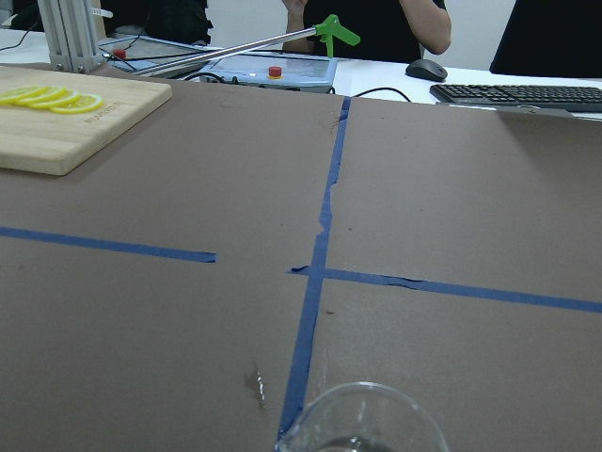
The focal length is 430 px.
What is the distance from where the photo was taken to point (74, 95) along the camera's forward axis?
19.35 inches

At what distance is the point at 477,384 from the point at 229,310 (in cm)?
14.6

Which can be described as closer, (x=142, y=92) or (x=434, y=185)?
(x=434, y=185)

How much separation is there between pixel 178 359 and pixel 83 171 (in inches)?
9.66

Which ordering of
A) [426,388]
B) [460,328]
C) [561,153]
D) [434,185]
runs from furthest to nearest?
[561,153] → [434,185] → [460,328] → [426,388]

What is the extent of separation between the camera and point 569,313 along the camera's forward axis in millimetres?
282

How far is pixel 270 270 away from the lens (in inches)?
11.81

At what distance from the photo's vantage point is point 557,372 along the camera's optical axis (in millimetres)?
242

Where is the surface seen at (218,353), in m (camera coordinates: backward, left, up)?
(-0.239, 0.046, -0.071)

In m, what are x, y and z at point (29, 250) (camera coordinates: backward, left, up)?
(-0.303, 0.190, -0.018)

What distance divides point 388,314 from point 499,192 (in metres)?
0.214

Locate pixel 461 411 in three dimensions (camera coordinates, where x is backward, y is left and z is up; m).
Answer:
(-0.218, -0.080, -0.094)

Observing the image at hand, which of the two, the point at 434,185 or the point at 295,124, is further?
the point at 295,124

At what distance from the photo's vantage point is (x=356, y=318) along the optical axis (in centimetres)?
26.7

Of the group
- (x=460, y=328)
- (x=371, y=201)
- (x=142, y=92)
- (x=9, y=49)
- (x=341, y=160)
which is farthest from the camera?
(x=9, y=49)

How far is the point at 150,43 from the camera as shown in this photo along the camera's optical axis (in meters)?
1.140

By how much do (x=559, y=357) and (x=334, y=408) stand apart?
0.139 metres

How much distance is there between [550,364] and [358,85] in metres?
0.893

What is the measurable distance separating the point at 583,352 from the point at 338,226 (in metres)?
0.182

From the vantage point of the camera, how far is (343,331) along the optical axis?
0.257 meters

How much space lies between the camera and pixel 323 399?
21.5 centimetres

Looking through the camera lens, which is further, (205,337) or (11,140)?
(11,140)

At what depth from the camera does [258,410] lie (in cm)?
21.2
